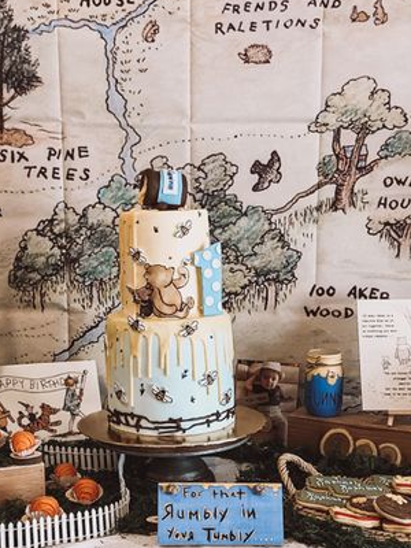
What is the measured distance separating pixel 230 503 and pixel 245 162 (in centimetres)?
81

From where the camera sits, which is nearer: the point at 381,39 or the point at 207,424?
the point at 207,424

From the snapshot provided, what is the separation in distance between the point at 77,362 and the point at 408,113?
2.86ft

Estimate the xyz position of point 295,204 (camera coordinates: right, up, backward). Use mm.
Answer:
(192, 145, -2095)

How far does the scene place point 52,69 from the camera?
6.79ft

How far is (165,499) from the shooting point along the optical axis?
1.57 metres

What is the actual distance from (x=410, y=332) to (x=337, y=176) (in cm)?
37

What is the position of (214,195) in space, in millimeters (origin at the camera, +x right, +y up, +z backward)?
(18, 166, -2091)

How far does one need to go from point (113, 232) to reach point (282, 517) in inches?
31.0

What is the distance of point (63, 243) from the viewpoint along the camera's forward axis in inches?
82.9

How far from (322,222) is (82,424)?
0.70m

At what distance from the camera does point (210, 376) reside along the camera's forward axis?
5.61 ft

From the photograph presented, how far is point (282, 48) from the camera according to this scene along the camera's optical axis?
206 cm

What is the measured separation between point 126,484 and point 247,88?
861 millimetres

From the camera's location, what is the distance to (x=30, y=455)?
170cm

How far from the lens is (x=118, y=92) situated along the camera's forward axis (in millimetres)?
2071

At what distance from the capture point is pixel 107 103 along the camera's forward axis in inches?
81.7

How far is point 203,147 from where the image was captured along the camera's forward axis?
209 centimetres

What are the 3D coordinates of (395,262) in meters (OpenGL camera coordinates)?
(0.41, 0.02, -2.11)

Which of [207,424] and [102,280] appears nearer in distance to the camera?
[207,424]
